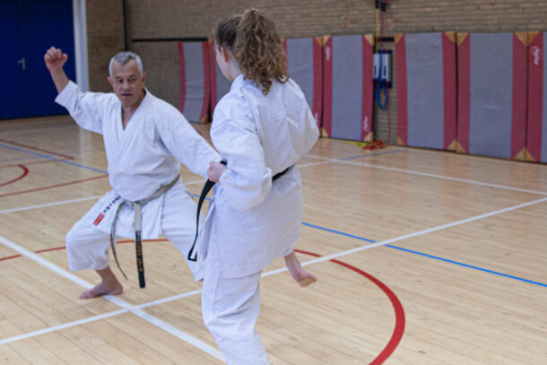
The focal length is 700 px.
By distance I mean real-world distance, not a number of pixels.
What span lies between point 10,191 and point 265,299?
4876 millimetres

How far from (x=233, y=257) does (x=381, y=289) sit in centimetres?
218

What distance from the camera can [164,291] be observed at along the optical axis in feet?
16.6

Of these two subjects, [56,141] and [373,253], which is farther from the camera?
[56,141]

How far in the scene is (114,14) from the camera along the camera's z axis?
1705cm

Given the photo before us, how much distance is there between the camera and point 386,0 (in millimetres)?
11483

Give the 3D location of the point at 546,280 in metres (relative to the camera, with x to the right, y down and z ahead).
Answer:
(1.97, 0.70, 5.08)

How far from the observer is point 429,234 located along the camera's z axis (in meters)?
6.39

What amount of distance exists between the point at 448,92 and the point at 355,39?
201 centimetres

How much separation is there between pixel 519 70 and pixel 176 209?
705cm

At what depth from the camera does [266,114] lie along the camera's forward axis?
9.74 feet

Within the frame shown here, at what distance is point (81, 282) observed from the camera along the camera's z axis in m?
5.27

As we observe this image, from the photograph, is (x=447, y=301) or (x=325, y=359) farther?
(x=447, y=301)

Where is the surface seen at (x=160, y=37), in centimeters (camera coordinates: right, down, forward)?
(-266, -341, 1640)

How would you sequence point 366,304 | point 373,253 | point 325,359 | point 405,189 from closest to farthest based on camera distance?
point 325,359 → point 366,304 → point 373,253 → point 405,189

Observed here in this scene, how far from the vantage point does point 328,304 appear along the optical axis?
15.5ft

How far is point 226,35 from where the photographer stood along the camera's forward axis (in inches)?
118

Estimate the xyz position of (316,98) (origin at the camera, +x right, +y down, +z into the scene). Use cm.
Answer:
(78, -153, 1271)

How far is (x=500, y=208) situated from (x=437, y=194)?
2.98 feet

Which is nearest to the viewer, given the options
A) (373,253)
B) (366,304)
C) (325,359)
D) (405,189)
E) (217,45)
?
(217,45)

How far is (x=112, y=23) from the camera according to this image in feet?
56.0

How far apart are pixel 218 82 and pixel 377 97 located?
13.5 ft

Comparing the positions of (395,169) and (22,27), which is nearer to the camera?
(395,169)
